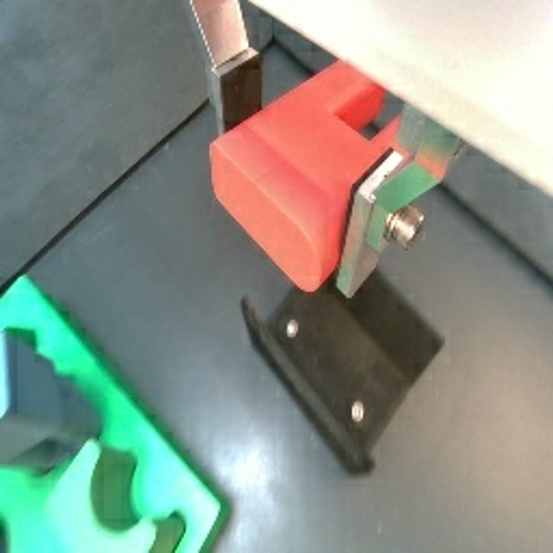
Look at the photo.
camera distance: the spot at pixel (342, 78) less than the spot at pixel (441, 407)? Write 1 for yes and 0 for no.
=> 1
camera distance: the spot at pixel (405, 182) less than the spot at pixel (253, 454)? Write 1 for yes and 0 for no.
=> 1
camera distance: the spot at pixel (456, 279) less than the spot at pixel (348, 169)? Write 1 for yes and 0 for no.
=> 0
